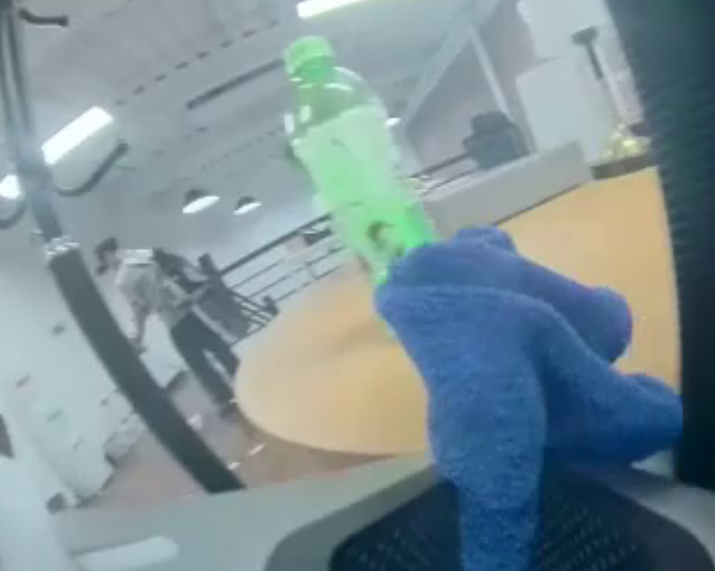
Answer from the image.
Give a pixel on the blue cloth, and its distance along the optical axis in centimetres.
x=519, y=384, 7.7 centimeters
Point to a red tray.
not found
